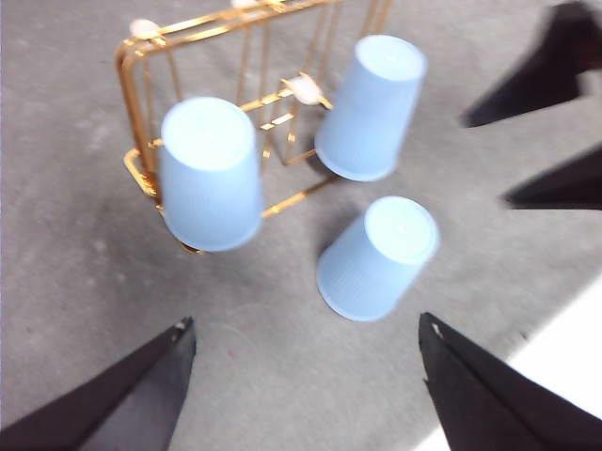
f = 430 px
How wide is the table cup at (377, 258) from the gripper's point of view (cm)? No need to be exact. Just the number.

7

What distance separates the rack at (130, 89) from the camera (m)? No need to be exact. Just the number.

0.28

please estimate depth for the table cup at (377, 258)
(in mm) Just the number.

306

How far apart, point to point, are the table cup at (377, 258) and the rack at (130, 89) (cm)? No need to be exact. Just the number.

20

